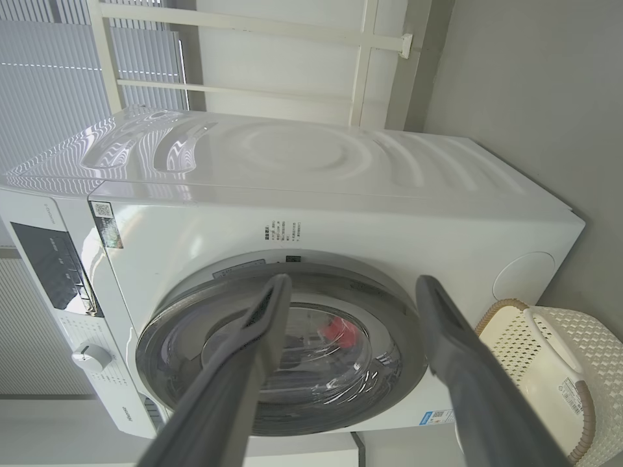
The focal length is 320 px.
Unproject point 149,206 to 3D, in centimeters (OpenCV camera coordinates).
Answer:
(-19.6, -3.2, 40.9)

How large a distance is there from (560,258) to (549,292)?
0.09m

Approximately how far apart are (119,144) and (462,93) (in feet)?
2.86

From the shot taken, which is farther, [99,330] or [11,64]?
[11,64]

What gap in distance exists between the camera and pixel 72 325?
521 mm

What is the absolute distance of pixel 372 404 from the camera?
62.8 centimetres

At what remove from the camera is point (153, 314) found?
0.48 m

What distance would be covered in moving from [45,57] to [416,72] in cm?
126.9

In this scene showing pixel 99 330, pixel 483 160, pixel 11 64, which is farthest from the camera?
pixel 11 64

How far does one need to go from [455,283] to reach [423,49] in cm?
90.4

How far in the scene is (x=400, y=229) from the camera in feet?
1.43

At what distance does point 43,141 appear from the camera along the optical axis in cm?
129.5

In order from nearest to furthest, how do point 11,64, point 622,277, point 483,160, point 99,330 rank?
point 622,277 → point 99,330 → point 483,160 → point 11,64

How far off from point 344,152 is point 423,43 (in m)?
0.71

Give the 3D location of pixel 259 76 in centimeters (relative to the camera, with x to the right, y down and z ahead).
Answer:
(-19.6, -59.4, 128.1)

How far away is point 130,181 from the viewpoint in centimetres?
44.9

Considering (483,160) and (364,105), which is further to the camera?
(364,105)

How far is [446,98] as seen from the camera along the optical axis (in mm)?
1015

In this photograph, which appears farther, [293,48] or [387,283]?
[293,48]

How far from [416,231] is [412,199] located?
0.182 ft

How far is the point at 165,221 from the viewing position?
420 mm

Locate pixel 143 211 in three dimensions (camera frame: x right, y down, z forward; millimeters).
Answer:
(-205, -25, 412)

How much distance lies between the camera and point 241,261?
1.498 feet
